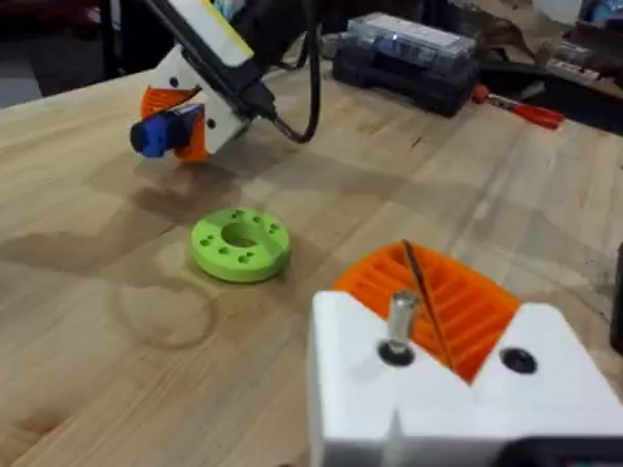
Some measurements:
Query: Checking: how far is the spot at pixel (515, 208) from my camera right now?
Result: 594 mm
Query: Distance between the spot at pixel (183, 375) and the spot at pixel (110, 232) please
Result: 172 mm
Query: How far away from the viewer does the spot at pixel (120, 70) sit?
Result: 2273 mm
